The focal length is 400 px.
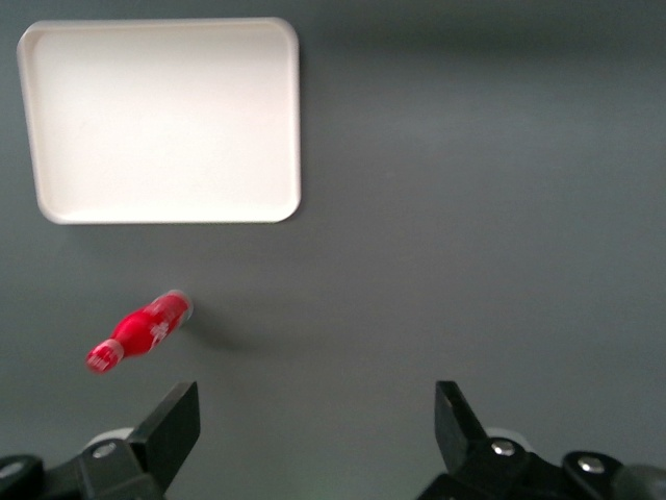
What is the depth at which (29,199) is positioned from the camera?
588mm

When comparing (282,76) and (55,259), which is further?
(55,259)

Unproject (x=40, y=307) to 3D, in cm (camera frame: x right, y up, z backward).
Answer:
(-46.2, -8.9, -61.6)

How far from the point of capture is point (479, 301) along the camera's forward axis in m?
0.59

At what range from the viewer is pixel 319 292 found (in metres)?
0.60

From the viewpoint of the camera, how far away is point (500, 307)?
0.59 metres

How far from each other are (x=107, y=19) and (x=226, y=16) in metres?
0.16

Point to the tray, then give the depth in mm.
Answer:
[162, 121], 565 mm

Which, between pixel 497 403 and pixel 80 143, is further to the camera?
pixel 497 403

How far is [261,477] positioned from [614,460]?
0.68 m

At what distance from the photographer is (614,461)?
89 millimetres

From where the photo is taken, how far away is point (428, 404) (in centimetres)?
62.3

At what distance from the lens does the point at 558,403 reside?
0.62 meters

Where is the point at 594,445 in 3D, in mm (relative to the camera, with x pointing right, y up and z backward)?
(405, -307, -626)

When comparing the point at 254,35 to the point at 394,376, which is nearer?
the point at 254,35

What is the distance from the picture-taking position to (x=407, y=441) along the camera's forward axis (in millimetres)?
634

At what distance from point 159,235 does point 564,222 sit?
589mm

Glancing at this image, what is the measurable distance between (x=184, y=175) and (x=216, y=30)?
20.2 cm

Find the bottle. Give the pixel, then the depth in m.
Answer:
(141, 329), 0.493 m
